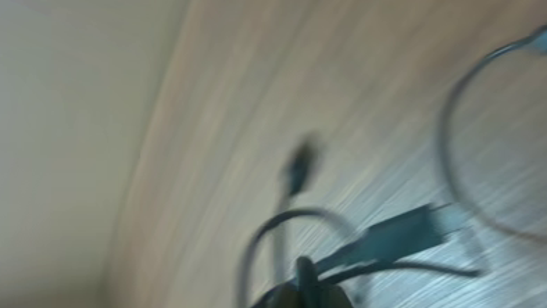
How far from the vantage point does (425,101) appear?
0.940 feet

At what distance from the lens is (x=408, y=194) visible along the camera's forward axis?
302 mm

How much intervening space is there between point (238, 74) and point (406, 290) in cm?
29.6

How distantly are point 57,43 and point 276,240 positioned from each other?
39.3 cm

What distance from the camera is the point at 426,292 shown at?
29.3 cm

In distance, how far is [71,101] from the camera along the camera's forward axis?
684mm

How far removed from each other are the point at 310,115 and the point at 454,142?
14.8cm

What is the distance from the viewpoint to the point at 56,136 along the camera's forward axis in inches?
28.67

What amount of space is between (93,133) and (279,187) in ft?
1.428

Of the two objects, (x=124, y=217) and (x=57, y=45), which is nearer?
(x=57, y=45)

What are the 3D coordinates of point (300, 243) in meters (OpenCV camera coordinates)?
(0.026, 0.082, 0.413)

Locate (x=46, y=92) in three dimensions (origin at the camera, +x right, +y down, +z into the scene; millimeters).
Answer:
(-315, -87, 654)

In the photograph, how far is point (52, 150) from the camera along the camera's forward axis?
74.9 cm

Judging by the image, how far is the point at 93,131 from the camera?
2.459 ft

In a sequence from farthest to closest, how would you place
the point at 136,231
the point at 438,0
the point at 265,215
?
the point at 136,231 > the point at 265,215 > the point at 438,0

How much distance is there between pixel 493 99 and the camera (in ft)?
0.805

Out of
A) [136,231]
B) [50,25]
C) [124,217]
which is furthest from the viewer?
[124,217]

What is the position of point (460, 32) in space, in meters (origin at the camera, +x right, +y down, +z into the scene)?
(0.113, -0.074, 0.261)

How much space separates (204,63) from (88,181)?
398mm

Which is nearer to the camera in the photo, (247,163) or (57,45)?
(247,163)

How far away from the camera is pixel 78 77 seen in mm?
654

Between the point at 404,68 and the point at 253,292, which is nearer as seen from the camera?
the point at 404,68

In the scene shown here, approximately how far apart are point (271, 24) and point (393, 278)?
264 millimetres
